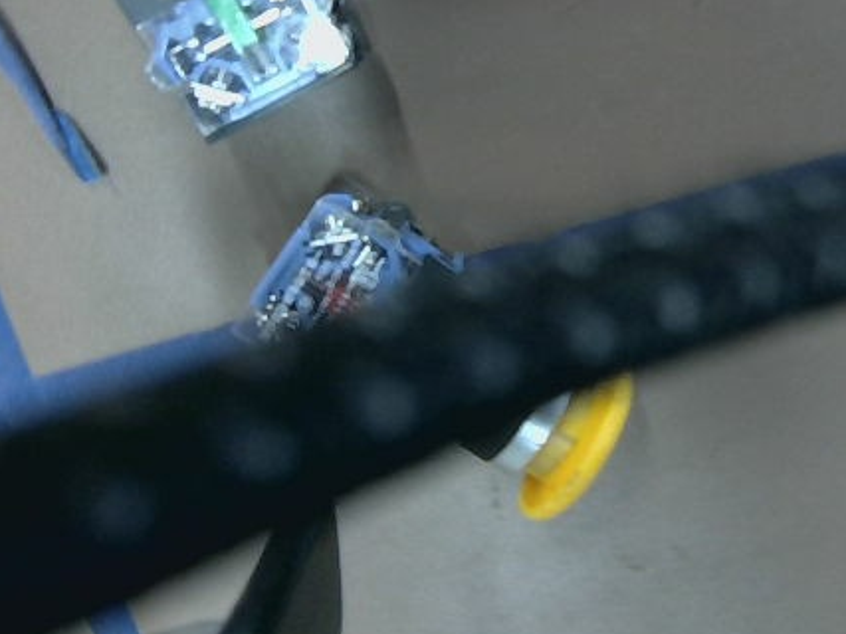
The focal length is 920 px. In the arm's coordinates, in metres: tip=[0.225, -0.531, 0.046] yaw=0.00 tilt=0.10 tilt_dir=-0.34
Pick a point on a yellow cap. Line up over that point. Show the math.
Yellow cap: at (571, 460)
Going straight down, the gripper lands at: (592, 463)
Offset right in the image ≈ -0.004 m
Offset up in the image ≈ 0.000 m
Image right, in the arm's axes = (cos(yaw), sin(yaw)) = (cos(0.00), sin(0.00)) = (1.000, 0.000)
Image up, in the arm's axes = (-sin(yaw), cos(yaw)) = (0.000, 1.000)
Move = offset right × image right + offset up × image up = -0.004 × (1.000, 0.000) + 0.000 × (0.000, 1.000) = (-0.004, 0.000) m
Goal = tip + move = (0.225, -0.531) + (-0.004, 0.000) = (0.221, -0.531) m
Distance to move = √((-0.004)² + 0.000²) = 0.004 m
Lined up already (within 0.02 m)? 0.004 < 0.02, so yes
